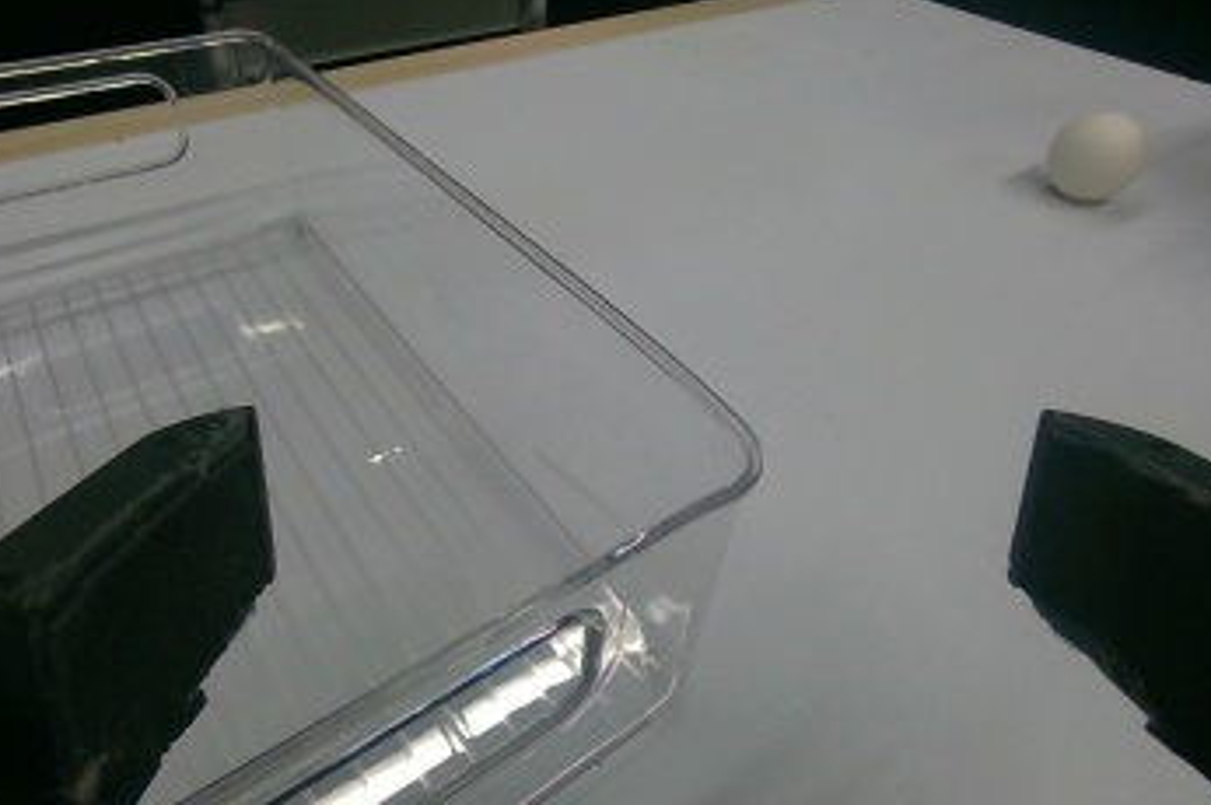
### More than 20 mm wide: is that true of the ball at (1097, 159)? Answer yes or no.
Yes.

